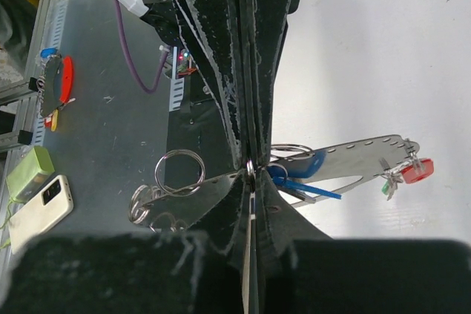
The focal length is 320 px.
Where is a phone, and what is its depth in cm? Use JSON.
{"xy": [47, 208], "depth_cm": 59.1}
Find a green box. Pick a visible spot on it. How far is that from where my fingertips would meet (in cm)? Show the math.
Where the fingertips would meet: pixel (253, 177), depth ~ 14.9 cm
Green box: pixel (34, 169), depth ~ 60.7 cm
Forward = object depth - fingertip depth = 60.7 - 14.9 = 45.8 cm
Right of the fingertips ~ -42.3 cm
Down from the fingertips ~ 4.1 cm
Distance = sqrt(forward**2 + right**2 + down**2) = sqrt(45.8**2 + (-42.3)**2 + 4.1**2) = 62.5 cm
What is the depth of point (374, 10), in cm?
42.5
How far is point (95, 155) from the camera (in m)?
0.585
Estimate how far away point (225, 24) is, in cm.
11.0
